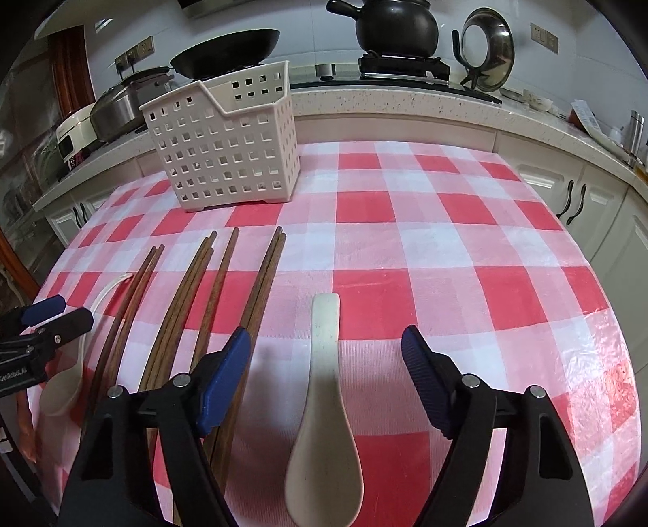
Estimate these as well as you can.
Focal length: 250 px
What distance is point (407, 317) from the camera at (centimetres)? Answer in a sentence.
The distance from the camera to point (407, 317) is 15.4 cm.
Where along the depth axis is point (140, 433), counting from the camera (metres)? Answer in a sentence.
The distance from the camera to point (140, 433) is 0.052 m.
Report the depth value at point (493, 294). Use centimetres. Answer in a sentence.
Point (493, 294) appears at a camera distance of 15.7 cm.
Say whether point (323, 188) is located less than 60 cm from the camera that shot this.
Yes.
